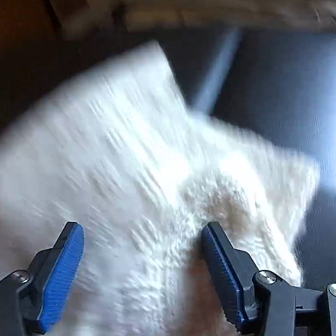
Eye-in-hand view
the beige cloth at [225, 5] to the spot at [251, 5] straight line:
7.1 cm
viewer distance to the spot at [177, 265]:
12.8 cm
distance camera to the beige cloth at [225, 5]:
54.4 cm
